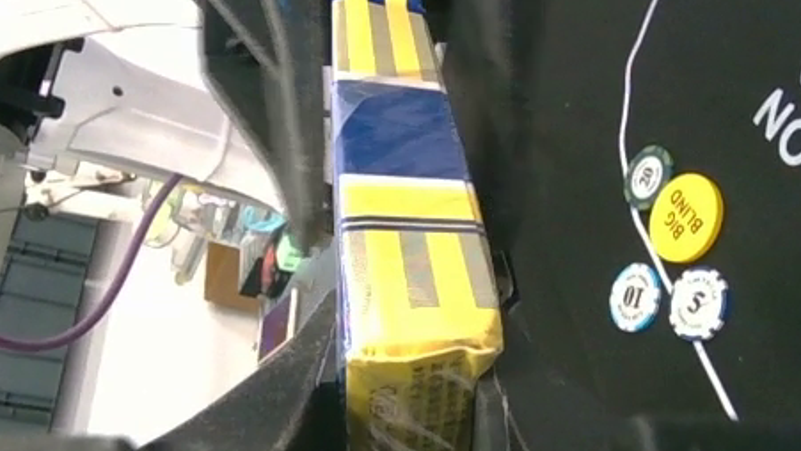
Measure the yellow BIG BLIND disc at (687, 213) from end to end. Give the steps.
Real span ≈ 5.1 cm
Edges: (675, 262), (697, 174)
Span in the image = √((697 - 675)² + (262 - 174)²) = 91 px
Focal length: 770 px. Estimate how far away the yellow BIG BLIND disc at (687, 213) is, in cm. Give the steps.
Distance = focal length · real span / span in the image = 770 · 5.1 / 91 = 43.2 cm
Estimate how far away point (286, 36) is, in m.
0.155
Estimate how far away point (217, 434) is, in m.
0.080
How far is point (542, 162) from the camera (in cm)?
58.1
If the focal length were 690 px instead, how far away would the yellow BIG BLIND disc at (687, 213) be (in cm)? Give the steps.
Distance = focal length · real span / span in the image = 690 · 5.1 / 91 = 38.7 cm
